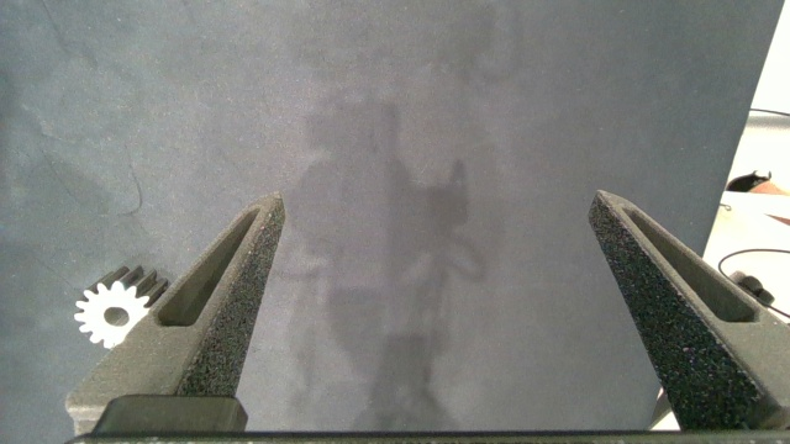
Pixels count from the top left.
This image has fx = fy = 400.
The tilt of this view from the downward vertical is 17 deg.
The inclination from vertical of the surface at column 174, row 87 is 90 deg.
